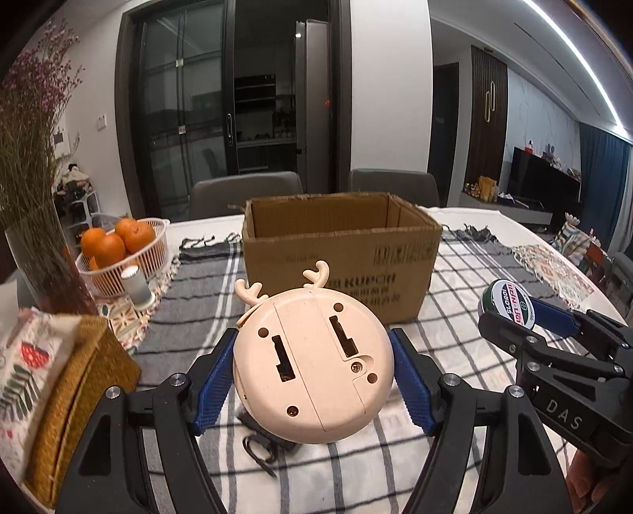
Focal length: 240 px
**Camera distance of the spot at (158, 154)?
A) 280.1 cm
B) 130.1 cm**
B)

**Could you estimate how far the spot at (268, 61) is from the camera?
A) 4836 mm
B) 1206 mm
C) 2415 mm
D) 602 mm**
C)

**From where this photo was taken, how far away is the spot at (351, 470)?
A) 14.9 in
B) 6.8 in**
B)

